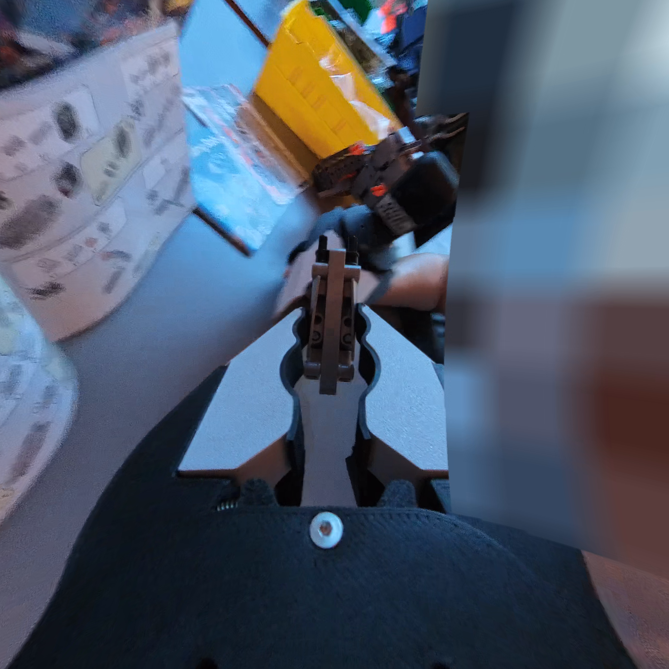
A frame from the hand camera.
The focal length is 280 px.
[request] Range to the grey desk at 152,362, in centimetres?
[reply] Roughly 20.4cm from the viewpoint.
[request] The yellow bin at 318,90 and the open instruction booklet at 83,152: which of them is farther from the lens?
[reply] The yellow bin, by depth.
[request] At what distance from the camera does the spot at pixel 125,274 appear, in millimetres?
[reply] Roughly 193mm from the viewpoint.
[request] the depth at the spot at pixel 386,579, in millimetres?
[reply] 44mm.
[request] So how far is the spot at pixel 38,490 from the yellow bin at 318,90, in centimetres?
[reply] roughly 55.5cm
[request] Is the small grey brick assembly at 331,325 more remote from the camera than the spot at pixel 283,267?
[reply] No.
